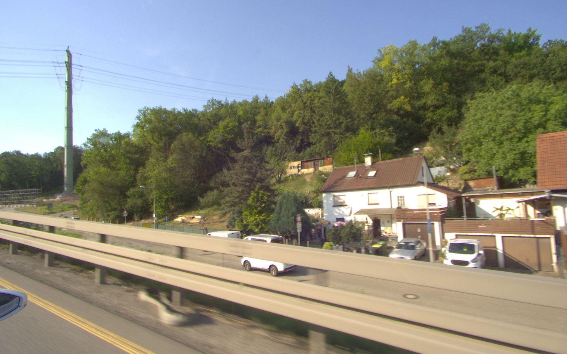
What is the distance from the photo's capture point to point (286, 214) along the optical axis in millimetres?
26476

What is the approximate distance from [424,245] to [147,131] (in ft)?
213

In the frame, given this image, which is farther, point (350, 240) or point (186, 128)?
point (186, 128)

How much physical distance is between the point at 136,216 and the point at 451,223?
5599 cm

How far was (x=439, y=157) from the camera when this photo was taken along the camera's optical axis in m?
38.3

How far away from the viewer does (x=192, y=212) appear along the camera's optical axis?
180 ft

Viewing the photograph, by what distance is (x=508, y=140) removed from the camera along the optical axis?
2983cm

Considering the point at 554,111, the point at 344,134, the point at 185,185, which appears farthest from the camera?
the point at 185,185

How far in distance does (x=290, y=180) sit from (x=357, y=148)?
18935mm

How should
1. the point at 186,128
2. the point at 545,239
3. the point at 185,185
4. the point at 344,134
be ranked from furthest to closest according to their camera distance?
the point at 186,128 > the point at 185,185 > the point at 344,134 > the point at 545,239

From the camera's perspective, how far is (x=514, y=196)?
25.3m

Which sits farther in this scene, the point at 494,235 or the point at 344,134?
the point at 344,134

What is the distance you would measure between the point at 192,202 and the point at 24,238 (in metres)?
56.4

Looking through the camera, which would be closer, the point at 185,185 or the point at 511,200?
the point at 511,200

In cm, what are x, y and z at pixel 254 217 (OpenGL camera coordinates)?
(-285, -328, -2788)

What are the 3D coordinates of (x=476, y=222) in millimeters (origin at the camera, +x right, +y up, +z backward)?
(14695, -2947, -22134)

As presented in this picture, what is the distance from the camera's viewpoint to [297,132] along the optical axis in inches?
2774

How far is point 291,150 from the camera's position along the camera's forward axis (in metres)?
73.3

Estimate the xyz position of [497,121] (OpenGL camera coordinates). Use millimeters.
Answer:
(24002, 6530, -32531)

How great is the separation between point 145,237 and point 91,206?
33.7 meters

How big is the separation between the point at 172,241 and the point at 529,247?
119ft

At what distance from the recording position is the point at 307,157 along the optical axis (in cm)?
6717

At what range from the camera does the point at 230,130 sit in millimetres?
73273
